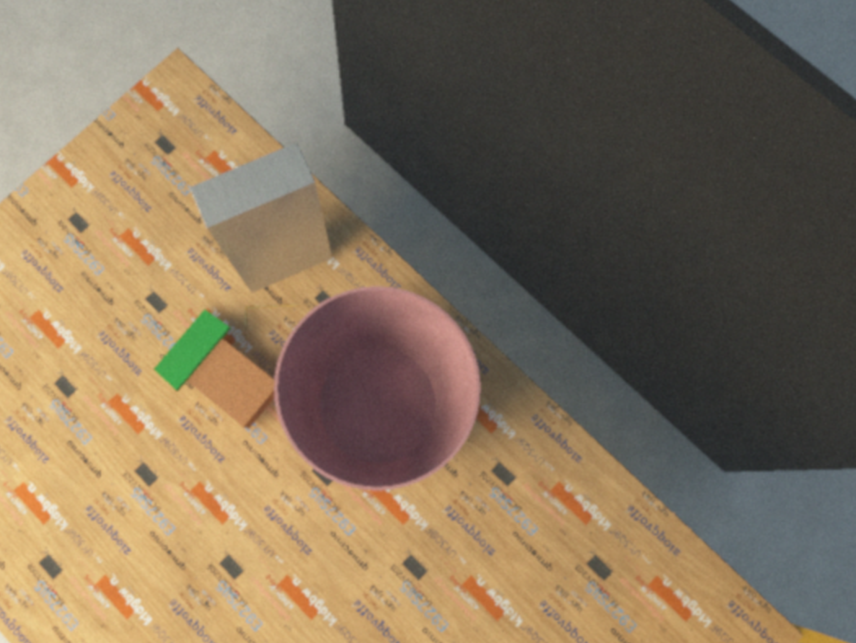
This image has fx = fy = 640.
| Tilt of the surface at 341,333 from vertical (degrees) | 13 |
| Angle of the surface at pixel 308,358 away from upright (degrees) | 11 |
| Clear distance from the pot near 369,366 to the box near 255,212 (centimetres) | 10.8 |
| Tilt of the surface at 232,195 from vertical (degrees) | 90 |
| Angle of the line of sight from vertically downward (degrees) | 15 |
